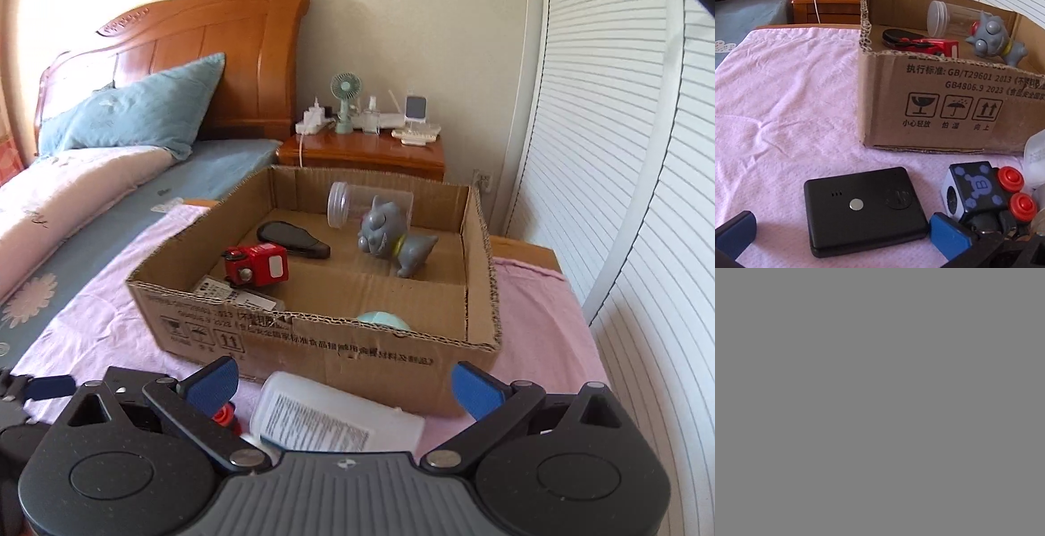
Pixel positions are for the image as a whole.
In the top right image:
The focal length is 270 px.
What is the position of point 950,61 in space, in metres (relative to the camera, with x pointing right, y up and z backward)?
(0.042, 0.042, -0.147)

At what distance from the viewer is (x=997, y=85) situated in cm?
16.0

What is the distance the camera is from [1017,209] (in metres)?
0.133

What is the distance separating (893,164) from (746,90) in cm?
16.5

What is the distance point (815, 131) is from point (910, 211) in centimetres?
10.0

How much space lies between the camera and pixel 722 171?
16.2 cm

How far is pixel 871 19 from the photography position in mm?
358

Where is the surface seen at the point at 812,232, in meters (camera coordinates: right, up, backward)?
(-0.036, -0.053, -0.133)

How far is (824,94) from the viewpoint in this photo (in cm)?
24.2

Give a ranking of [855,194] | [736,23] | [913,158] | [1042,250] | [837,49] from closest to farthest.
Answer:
[1042,250] < [855,194] < [913,158] < [837,49] < [736,23]

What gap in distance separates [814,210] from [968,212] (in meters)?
0.086

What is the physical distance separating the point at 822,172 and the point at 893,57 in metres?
0.087

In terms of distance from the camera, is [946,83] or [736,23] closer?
[946,83]

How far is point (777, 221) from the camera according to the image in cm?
14.3

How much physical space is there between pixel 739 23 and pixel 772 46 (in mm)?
438

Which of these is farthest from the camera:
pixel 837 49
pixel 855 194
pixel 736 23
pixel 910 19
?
pixel 736 23

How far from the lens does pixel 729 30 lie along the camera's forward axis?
57.9 cm

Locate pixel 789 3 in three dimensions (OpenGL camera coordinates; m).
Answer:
(-0.301, 0.465, -0.812)

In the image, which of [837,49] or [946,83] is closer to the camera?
[946,83]

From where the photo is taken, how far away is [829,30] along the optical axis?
36.1cm

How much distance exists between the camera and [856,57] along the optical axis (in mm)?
302
